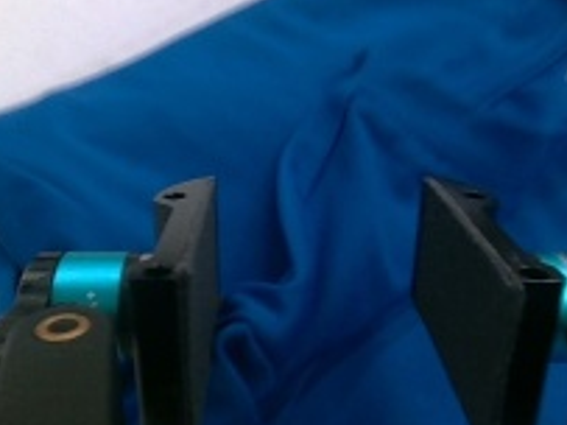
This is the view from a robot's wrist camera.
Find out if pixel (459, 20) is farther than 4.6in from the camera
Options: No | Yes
Yes
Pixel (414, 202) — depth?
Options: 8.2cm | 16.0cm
16.0cm
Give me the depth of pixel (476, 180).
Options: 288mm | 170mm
170mm
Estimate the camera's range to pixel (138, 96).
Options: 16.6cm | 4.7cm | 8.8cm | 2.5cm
16.6cm
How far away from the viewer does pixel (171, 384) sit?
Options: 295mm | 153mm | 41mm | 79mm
79mm
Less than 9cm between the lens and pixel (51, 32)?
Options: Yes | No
No
